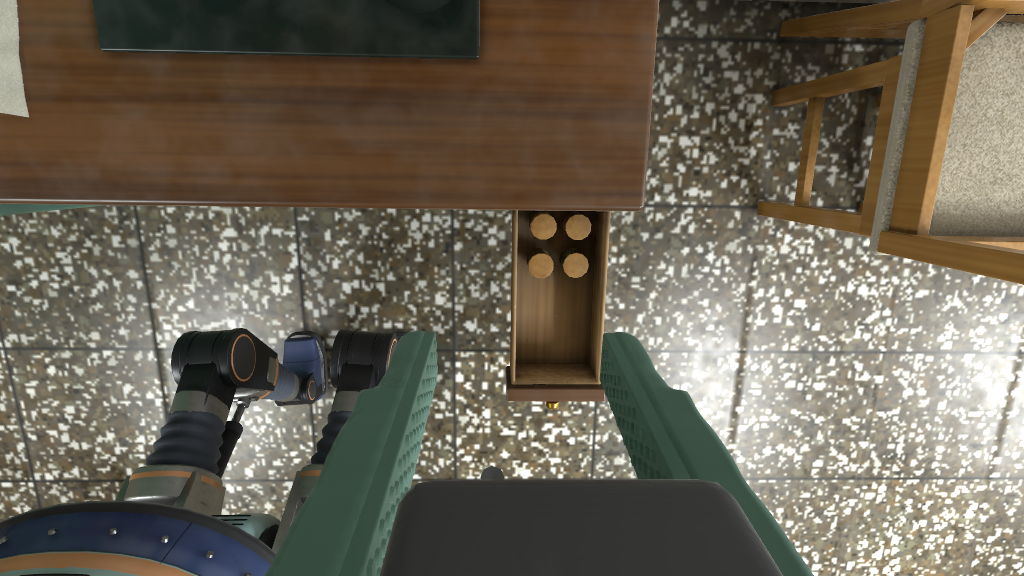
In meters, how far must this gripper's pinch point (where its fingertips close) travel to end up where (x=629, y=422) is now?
0.047

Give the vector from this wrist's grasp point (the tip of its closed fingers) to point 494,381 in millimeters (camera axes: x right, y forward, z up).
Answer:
(-51, 1270, -239)

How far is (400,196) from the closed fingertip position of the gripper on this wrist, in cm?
41.7

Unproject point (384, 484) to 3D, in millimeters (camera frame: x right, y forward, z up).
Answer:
(-24, 95, -36)

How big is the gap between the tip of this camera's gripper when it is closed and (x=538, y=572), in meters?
0.129

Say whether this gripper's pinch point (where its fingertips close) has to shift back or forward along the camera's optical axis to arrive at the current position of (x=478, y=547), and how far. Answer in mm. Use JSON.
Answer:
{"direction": "back", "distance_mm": 127}

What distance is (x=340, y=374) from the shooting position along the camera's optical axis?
91.6 centimetres

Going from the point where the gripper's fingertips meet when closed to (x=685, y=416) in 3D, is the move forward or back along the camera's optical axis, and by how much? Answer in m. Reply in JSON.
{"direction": "back", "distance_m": 0.050}

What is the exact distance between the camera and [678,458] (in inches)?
4.08

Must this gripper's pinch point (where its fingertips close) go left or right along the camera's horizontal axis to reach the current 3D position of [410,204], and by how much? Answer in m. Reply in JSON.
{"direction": "left", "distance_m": 0.111}

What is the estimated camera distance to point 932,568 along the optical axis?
5.319 feet

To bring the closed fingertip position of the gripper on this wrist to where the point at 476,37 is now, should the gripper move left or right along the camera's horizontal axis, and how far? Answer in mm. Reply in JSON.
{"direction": "left", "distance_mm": 37}

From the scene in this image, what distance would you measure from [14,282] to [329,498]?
1.774 m

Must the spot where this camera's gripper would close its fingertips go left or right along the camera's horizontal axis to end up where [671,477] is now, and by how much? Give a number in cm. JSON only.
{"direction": "right", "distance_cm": 2.8}

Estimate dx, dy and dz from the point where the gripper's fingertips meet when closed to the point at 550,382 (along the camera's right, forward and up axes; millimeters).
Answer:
(46, 484, -98)

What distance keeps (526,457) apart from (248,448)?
792mm

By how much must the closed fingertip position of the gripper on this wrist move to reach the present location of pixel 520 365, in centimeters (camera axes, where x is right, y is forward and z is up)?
(0.9, 53.4, -8.4)

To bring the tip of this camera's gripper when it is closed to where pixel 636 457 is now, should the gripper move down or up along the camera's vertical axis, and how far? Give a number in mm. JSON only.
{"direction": "down", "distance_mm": 19}

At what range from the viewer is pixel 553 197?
1.814ft

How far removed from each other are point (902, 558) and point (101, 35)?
2.244 meters
